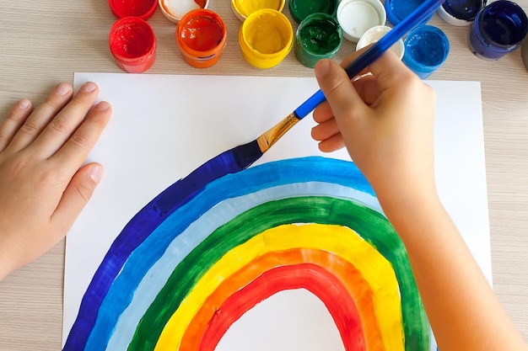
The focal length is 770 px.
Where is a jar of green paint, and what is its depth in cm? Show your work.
Position in the image: (317, 39)
Endpoints: (300, 62), (333, 17)
Size in the image = √((333 − 300)² + (62 − 17)²) = 56 px
True size ≈ 3.9 cm
Distance = focal length × true size ÷ size in the image = 770 × 3.9 ÷ 56 = 53.6 cm
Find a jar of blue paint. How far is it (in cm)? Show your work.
Position in the image: (425, 50)
Endpoints: (417, 75), (433, 27)
Size in the image = √((433 − 417)² + (75 − 27)²) = 51 px
True size ≈ 3.6 cm
Distance = focal length × true size ÷ size in the image = 770 × 3.6 ÷ 51 = 54.4 cm
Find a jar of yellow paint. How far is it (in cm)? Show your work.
Position in the image: (266, 38)
Endpoints: (258, 67), (273, 10)
Size in the image = √((273 − 258)² + (67 − 10)²) = 59 px
True size ≈ 4.2 cm
Distance = focal length × true size ÷ size in the image = 770 × 4.2 ÷ 59 = 54.8 cm
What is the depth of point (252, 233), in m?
0.53
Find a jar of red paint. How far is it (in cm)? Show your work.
Position in the image: (132, 45)
Endpoints: (126, 17), (140, 72)
Size in the image = √((140 − 126)² + (72 − 17)²) = 57 px
True size ≈ 4.0 cm
Distance = focal length × true size ÷ size in the image = 770 × 4.0 ÷ 57 = 54.0 cm
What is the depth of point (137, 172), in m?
0.53
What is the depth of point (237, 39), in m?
0.55
